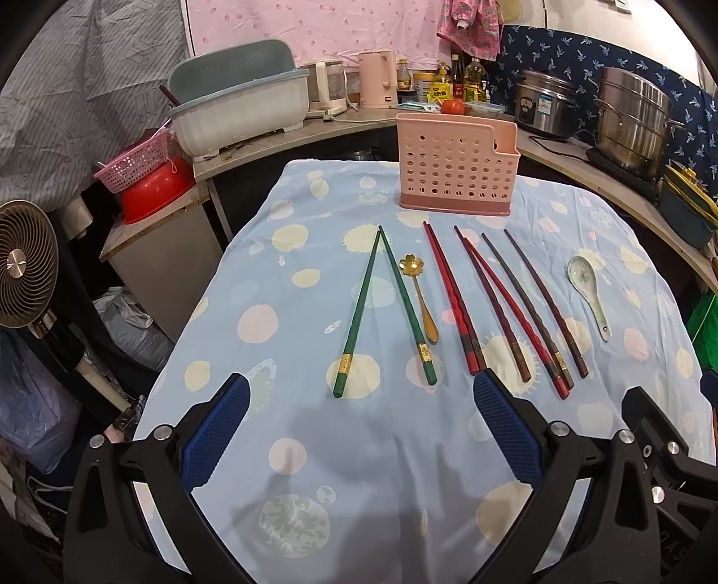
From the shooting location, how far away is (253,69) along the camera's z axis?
2.055 ft

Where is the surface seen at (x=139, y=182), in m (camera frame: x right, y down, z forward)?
(-0.628, -0.311, 0.554)

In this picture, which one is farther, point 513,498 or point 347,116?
point 347,116

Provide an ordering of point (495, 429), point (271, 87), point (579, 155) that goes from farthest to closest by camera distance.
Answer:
1. point (579, 155)
2. point (271, 87)
3. point (495, 429)

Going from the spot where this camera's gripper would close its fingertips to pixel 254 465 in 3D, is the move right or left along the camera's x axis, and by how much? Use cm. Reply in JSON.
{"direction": "left", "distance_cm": 8.0}

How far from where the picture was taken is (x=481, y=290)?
0.28m

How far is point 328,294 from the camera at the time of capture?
0.30 meters

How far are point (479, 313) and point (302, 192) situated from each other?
35.7 cm

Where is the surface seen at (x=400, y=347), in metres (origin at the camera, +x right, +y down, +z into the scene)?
(0.037, 0.051, 0.247)

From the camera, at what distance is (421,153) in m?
0.36

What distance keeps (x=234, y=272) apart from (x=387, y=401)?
0.839 ft

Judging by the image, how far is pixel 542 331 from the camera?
0.776ft

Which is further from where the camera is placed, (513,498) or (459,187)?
(459,187)

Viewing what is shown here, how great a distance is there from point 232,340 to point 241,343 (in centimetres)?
1.3

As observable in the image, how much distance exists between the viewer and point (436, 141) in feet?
1.09

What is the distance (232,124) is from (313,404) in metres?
0.71

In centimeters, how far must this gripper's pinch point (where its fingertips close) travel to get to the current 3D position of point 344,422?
9.6

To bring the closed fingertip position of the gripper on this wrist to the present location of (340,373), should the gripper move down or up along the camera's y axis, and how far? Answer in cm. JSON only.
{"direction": "down", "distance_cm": 3.4}

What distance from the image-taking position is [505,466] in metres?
0.16

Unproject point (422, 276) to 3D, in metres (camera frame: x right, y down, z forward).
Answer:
(0.071, -0.018, 0.310)

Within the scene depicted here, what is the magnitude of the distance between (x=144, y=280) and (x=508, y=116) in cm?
159.7

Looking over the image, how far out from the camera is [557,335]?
234 mm

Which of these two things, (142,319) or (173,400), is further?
(142,319)

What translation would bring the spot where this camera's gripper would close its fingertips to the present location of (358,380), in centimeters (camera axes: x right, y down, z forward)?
(-0.1, 4.0, 9.5)

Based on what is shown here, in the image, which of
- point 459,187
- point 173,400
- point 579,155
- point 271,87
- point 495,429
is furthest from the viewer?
point 579,155

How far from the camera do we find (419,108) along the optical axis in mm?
866

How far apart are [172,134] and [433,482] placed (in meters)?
1.00
